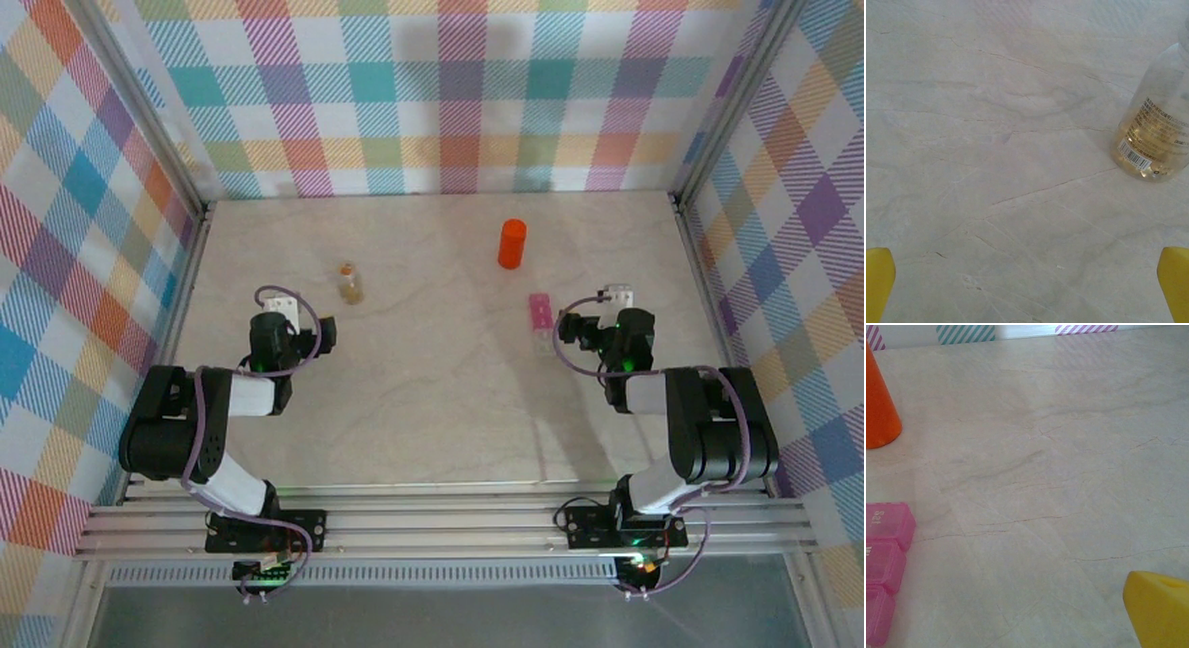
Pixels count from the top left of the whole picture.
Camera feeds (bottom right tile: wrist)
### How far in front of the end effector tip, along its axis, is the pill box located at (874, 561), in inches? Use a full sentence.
The forward distance from the fingertips along the approach axis to the pill box located at (874, 561) is 2.1 in.

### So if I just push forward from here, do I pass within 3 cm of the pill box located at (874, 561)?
Nope.

